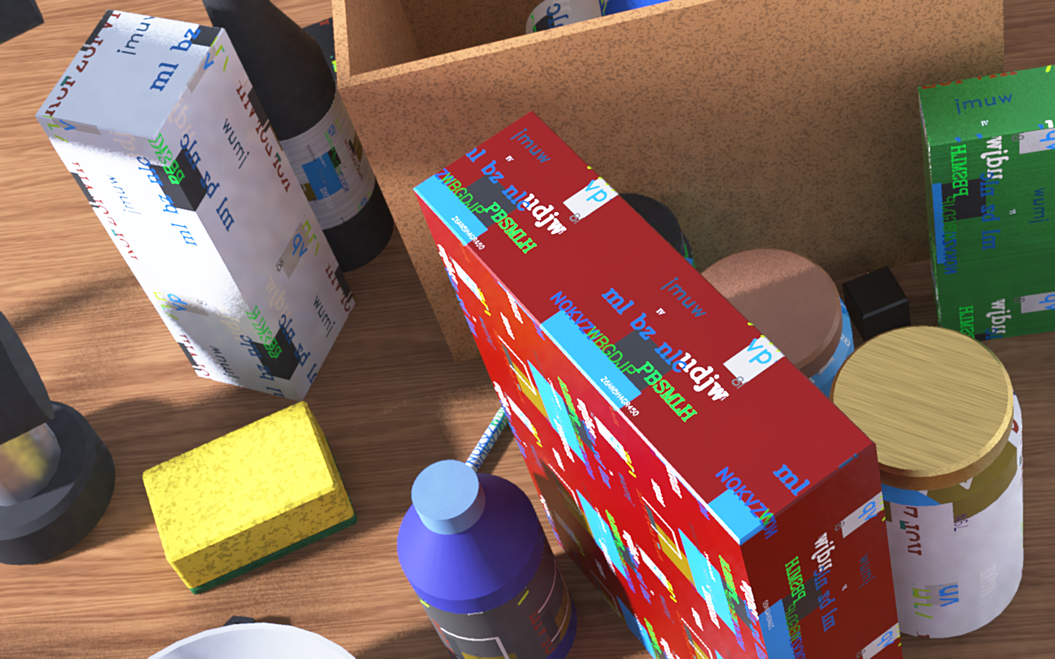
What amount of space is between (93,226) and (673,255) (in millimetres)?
565

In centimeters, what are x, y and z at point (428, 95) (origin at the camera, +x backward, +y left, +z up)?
(-86.1, 4.5, 10.7)

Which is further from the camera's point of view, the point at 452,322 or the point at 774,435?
the point at 452,322

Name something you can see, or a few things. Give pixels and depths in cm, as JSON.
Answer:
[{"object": "bottle", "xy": [485, 567], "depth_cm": 82.8}]

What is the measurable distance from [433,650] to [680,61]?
309mm

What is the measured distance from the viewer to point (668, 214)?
35.70 inches

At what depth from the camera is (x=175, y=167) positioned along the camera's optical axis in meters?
0.878

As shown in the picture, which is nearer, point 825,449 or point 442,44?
point 825,449

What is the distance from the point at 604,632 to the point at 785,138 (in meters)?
0.254

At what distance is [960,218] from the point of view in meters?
0.882

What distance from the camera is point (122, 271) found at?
111.7 centimetres

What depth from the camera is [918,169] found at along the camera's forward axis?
0.940m

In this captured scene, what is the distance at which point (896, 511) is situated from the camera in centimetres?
78.1

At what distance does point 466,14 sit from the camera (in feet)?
3.566

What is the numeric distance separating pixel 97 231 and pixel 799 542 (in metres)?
0.634

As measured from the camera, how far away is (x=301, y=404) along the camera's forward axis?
3.225 ft

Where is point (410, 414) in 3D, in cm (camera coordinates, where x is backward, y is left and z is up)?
(-101.2, 6.3, -4.6)

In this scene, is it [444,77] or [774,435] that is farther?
[444,77]
